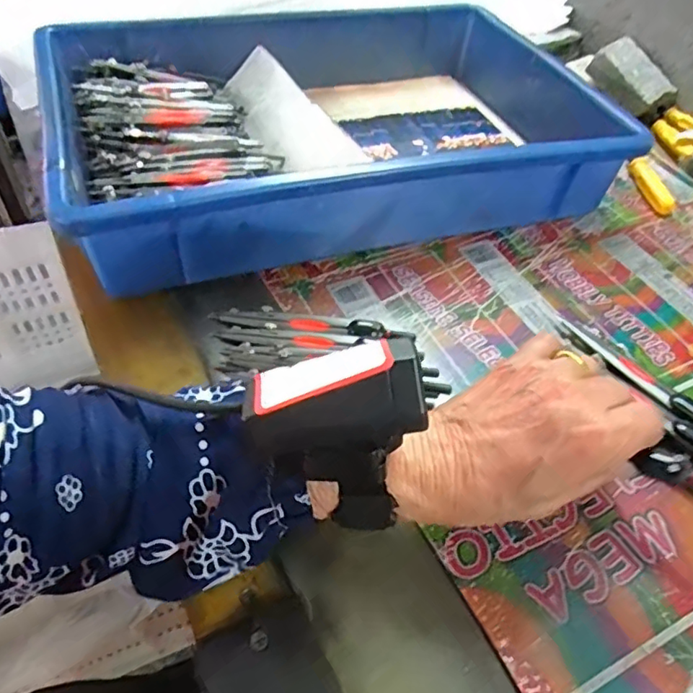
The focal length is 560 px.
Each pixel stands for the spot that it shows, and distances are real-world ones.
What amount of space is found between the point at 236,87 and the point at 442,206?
0.825 ft

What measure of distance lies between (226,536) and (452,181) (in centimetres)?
28.6

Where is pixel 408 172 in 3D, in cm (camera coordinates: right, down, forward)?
(4.1, -11.4, 37.2)

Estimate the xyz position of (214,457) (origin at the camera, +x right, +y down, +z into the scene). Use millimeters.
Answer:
(-54, 46, 227)

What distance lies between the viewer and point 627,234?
1.530 feet

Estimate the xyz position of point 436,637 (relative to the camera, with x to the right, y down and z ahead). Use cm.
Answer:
(4.1, 13.2, 24.9)

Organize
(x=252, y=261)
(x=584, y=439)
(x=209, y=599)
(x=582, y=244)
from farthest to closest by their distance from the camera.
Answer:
(x=582, y=244) → (x=252, y=261) → (x=209, y=599) → (x=584, y=439)

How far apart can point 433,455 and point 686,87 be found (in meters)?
0.578

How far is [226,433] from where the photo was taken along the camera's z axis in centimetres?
22.8

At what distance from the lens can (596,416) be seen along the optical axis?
0.227 m

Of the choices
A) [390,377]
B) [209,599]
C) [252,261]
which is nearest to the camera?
[390,377]

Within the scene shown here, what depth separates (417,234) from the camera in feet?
1.397

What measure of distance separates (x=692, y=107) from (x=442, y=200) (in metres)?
0.385

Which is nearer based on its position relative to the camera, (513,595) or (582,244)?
(513,595)

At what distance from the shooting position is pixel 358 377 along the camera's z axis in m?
0.204

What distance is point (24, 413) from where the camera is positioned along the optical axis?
21.7 centimetres

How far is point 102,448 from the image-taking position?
220 mm

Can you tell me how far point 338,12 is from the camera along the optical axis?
21.23 inches

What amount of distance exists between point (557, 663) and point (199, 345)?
10.26 inches

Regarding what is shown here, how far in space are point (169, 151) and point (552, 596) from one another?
370mm

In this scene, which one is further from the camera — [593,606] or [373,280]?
[373,280]

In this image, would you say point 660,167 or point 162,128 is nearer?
point 162,128

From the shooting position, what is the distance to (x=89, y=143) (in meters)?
0.401
